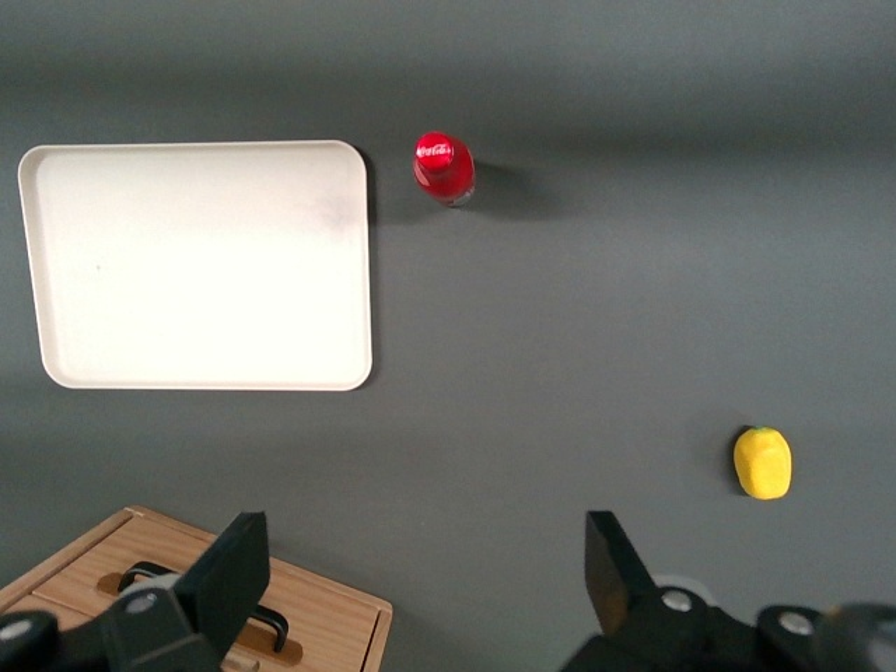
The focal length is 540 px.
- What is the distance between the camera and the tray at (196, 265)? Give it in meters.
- 0.59 m
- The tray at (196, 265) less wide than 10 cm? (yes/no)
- no
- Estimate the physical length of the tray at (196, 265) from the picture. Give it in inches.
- 15 in
